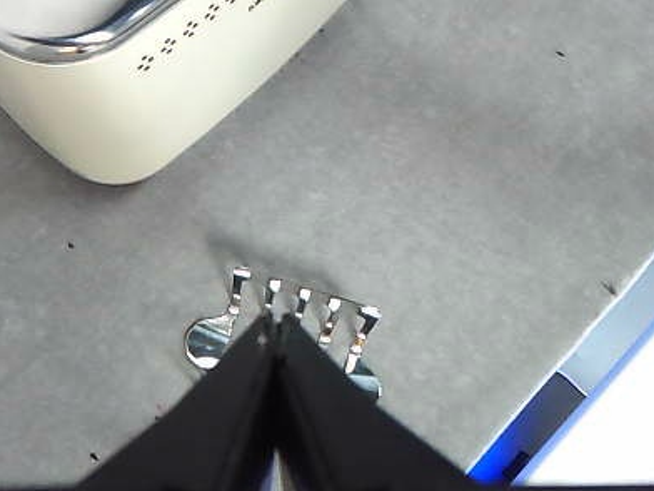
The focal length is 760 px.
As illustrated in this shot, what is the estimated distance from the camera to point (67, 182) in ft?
1.528

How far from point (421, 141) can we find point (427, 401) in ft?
0.539

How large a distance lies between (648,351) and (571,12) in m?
0.233

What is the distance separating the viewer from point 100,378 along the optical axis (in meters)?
0.439

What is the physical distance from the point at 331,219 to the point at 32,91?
20.4cm

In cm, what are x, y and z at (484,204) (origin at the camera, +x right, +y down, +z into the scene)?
(10.0, -2.6, 49.0)

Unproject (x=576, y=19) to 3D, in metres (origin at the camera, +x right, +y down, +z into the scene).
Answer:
(0.173, -0.158, 0.531)

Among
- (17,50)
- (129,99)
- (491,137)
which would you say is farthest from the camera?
(491,137)

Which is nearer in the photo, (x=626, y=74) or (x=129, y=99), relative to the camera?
(x=129, y=99)

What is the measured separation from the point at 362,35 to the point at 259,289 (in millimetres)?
190

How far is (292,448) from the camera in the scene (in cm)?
10.6

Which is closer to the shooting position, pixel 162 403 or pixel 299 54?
pixel 162 403

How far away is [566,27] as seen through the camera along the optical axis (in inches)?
20.83

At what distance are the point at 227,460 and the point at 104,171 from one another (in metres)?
0.368

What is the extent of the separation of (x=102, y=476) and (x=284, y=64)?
445 millimetres

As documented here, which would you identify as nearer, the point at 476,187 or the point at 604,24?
the point at 476,187

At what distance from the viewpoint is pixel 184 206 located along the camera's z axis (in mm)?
470

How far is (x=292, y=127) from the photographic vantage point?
1.610 feet

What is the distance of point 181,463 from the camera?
3.32 inches

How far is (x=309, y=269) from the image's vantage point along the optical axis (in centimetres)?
46.8

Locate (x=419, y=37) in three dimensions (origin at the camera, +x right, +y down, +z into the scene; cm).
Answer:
(6.4, -14.3, 51.6)

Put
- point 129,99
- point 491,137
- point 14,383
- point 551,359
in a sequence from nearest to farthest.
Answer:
point 129,99
point 14,383
point 551,359
point 491,137

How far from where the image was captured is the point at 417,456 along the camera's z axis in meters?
0.087
